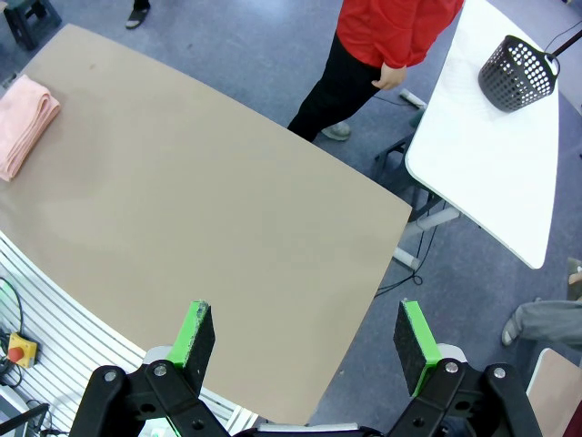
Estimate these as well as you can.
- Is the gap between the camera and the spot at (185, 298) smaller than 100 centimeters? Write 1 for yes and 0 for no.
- 1
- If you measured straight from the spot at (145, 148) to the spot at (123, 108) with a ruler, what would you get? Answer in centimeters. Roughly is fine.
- approximately 14 centimeters
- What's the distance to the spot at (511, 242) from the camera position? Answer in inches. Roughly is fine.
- approximately 34 inches
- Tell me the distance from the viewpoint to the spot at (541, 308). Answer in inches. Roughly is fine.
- approximately 58 inches
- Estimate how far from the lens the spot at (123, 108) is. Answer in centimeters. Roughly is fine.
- approximately 72 centimeters
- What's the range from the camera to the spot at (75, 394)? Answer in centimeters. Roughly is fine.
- approximately 68 centimeters
